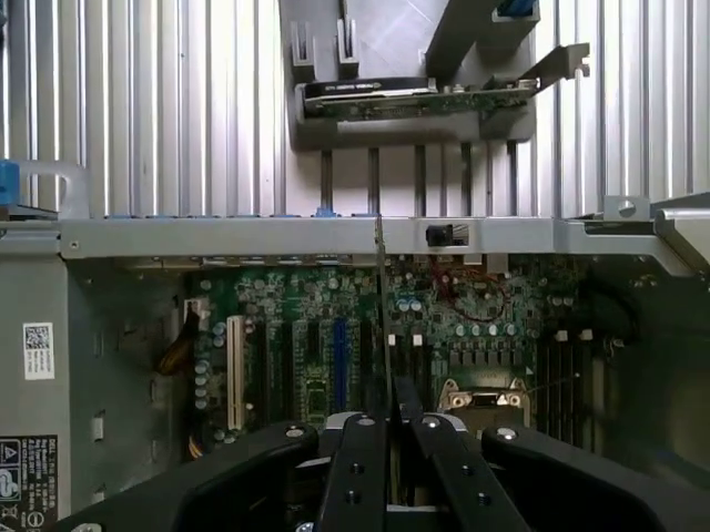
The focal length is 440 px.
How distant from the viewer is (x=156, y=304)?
0.297m

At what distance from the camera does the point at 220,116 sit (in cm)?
36.3

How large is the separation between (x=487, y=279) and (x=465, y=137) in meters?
0.122

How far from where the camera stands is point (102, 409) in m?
0.228

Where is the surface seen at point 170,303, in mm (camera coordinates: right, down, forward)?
(-135, 24, 321)

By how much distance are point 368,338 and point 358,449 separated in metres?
0.251

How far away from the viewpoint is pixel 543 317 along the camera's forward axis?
35.8 cm

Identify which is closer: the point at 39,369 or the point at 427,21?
the point at 39,369

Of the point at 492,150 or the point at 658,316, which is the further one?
the point at 492,150

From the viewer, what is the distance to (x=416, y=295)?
13.90 inches

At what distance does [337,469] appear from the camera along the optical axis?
8.7 centimetres

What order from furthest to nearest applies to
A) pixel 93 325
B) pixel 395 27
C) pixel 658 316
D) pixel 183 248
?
pixel 395 27
pixel 658 316
pixel 93 325
pixel 183 248

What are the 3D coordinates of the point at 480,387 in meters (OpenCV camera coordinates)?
(0.103, 0.095, 0.355)

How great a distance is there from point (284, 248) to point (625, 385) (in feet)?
0.927

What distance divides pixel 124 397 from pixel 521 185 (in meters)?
0.340

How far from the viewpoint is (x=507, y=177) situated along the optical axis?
37.7cm

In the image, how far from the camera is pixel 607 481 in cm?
8.2

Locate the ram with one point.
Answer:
(382, 321)
